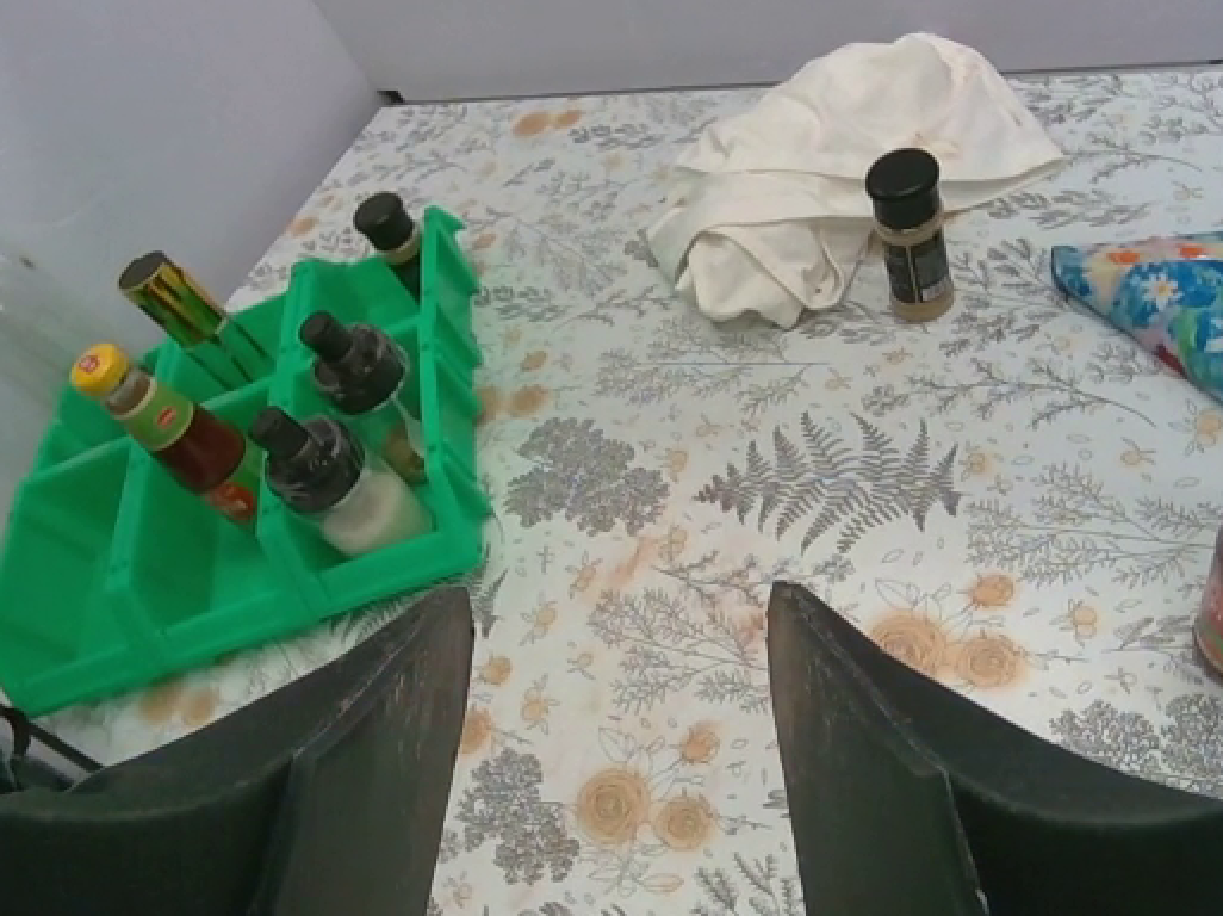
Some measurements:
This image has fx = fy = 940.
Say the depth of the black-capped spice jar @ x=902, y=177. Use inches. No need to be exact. roughly 21 inches
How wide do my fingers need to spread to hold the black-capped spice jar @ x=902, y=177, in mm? roughly 34 millimeters
